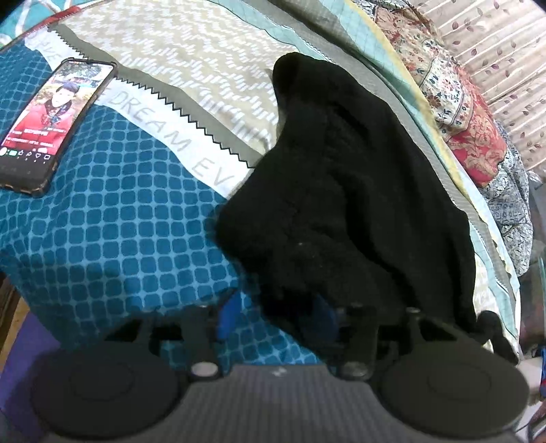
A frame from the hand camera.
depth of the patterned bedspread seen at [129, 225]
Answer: 0.146 m.
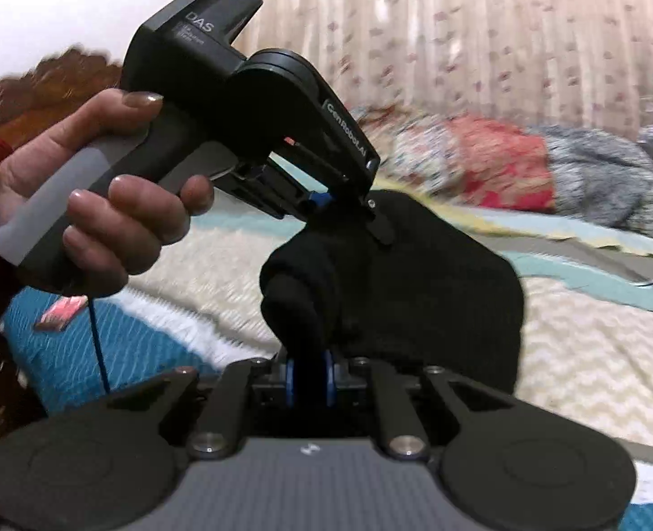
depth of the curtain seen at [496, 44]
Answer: 1.053 m.
